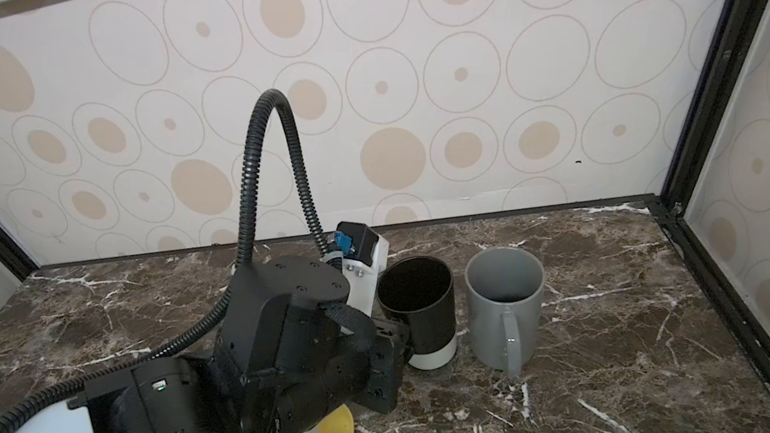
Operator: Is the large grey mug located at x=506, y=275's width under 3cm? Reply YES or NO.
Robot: NO.
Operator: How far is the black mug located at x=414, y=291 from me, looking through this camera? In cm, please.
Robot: 50.4cm.
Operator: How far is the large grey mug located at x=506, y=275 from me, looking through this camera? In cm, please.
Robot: 47.8cm.
